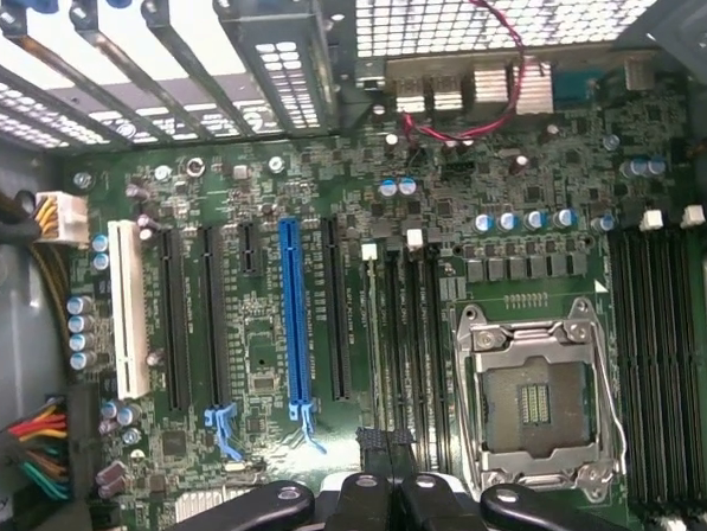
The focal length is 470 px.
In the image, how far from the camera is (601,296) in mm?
235

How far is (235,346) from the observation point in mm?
239

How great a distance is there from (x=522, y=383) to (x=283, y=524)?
0.178 metres

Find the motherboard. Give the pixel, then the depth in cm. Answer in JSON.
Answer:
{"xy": [280, 193], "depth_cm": 24.1}

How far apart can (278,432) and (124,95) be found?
0.168 metres

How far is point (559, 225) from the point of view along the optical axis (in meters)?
0.233

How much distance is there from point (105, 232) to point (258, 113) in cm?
10.6

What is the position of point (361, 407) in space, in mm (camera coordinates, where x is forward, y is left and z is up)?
(236, -4, -72)

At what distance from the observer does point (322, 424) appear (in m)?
0.236

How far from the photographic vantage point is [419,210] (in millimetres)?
238

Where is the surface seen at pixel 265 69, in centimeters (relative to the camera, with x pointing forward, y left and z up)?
(16.3, 3.1, 6.8)

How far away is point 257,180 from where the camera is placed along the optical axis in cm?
24.2

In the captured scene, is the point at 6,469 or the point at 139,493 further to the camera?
the point at 139,493

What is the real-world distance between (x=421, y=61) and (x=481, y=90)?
0.101 ft

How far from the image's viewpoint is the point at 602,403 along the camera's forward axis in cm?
23.1

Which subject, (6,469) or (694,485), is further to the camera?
(694,485)

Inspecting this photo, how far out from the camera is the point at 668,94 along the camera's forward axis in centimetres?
23.8

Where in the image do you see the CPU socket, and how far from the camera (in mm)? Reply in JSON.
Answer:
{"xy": [539, 396], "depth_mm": 231}
